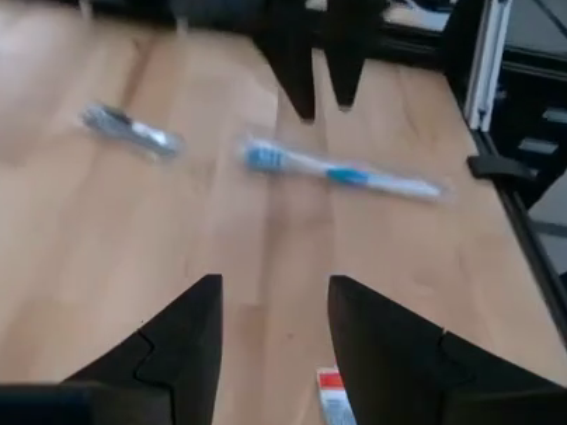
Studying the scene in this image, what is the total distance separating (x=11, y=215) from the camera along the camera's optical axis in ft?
0.930

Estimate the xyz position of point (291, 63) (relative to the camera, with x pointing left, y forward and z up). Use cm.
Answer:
(-0.4, 29.4, 9.5)

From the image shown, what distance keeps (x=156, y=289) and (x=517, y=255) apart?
27.2 cm

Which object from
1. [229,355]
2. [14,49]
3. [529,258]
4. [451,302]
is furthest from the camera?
[14,49]

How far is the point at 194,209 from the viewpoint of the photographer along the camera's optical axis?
1.058ft

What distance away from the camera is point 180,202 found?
324mm

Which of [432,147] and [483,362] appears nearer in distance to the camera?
[483,362]

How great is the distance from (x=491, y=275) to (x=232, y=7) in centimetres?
25.6

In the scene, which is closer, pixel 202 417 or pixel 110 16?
pixel 202 417

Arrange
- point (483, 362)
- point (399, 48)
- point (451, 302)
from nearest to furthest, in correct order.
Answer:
1. point (483, 362)
2. point (451, 302)
3. point (399, 48)

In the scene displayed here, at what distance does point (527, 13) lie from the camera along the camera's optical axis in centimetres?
330.5

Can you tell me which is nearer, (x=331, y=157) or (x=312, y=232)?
(x=312, y=232)

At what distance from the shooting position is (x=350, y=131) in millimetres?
434

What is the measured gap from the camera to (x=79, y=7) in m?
0.494

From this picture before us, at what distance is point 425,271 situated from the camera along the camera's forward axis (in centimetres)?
33.1

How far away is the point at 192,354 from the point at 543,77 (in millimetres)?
609

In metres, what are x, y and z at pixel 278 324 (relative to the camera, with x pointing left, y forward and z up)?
(0.004, 0.274, -0.068)

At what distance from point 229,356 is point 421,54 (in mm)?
442

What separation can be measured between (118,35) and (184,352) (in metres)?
0.483

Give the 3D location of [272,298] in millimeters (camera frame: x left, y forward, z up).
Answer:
(7, 286, -54)

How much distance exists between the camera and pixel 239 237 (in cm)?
31.4

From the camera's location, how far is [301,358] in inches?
10.32

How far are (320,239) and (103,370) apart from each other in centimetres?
27.4
